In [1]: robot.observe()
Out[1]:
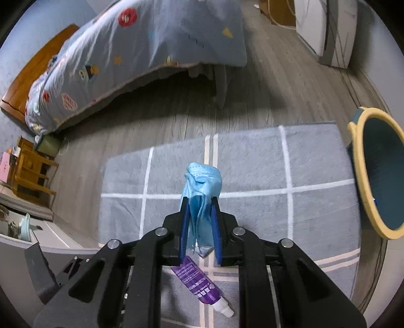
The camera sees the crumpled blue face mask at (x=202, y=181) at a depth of 0.121 metres.
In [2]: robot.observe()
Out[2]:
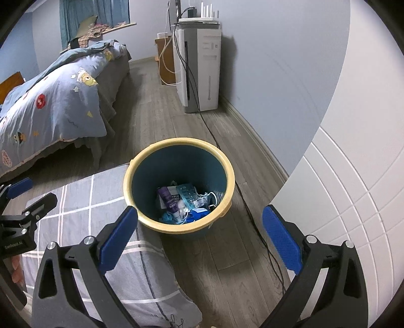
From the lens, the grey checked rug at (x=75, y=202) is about 0.329 metres away.
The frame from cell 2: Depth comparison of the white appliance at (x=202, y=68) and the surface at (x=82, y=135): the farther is the white appliance at (x=202, y=68).
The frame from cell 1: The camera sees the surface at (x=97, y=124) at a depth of 0.871 metres.
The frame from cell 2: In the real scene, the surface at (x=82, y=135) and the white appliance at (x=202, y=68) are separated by 0.739 metres, point to point.
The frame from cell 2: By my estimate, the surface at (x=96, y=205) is 0.329 metres from the camera.
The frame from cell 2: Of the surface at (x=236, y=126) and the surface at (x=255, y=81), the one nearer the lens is the surface at (x=255, y=81).
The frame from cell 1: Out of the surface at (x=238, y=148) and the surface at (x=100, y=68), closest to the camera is the surface at (x=238, y=148).
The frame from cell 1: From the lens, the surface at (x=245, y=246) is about 0.066 metres away.
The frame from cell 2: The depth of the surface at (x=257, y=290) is 0.365 metres.
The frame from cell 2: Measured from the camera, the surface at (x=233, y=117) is 0.933 metres away.
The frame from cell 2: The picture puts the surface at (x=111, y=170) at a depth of 0.397 metres.
